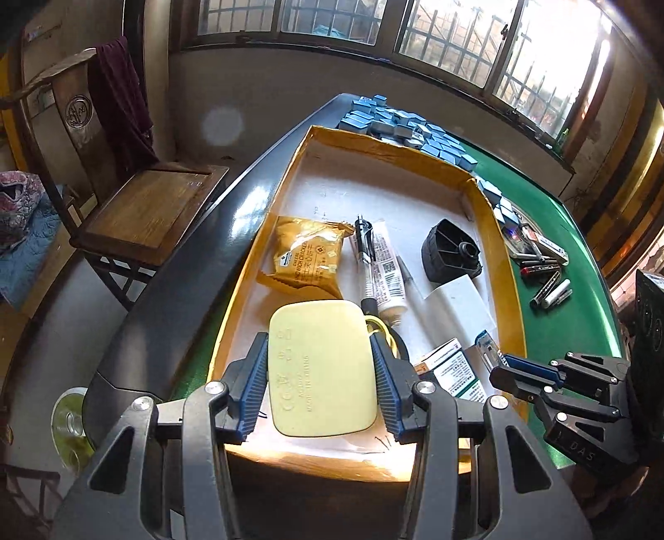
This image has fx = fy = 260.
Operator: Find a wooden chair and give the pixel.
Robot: (141, 208)
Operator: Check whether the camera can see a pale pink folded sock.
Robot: no
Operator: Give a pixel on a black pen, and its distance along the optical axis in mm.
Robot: (363, 245), 209 millimetres
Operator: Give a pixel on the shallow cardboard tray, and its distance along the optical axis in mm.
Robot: (478, 197), 260 millimetres
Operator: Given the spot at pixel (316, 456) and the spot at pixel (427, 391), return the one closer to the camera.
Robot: the spot at pixel (427, 391)
